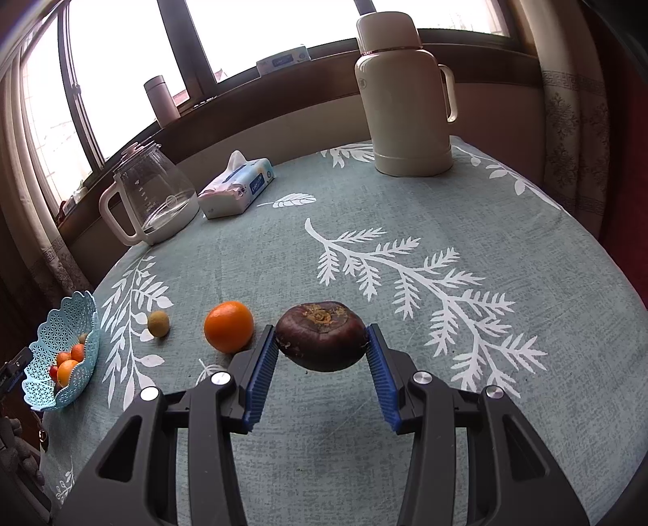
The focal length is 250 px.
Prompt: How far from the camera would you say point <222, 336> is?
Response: I'd estimate 6.7 in.

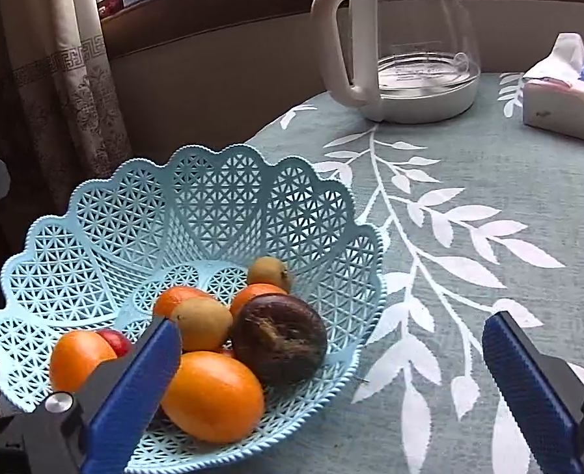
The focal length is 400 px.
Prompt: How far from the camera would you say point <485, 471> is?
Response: I'd estimate 5.1 in.

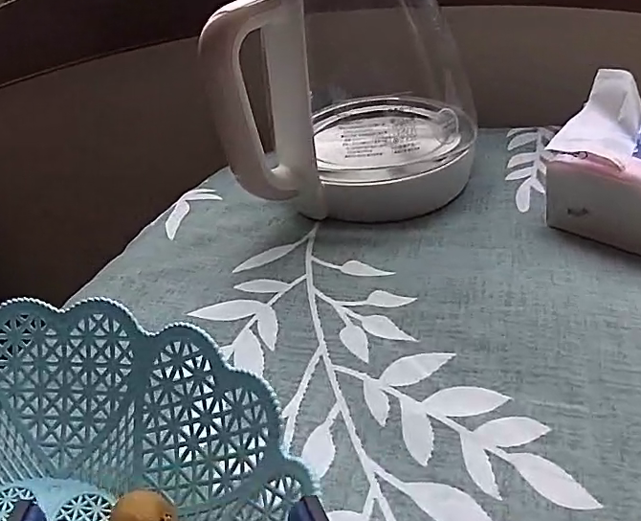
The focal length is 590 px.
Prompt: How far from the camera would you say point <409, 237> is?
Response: I'd estimate 14.8 in.

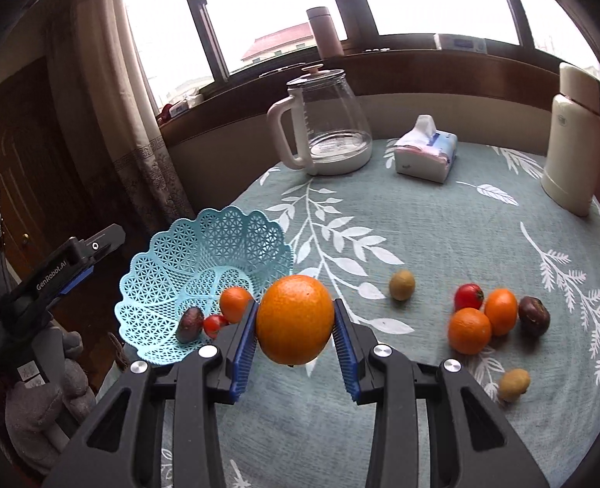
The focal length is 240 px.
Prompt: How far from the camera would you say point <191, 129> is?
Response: I'd estimate 30.3 in.

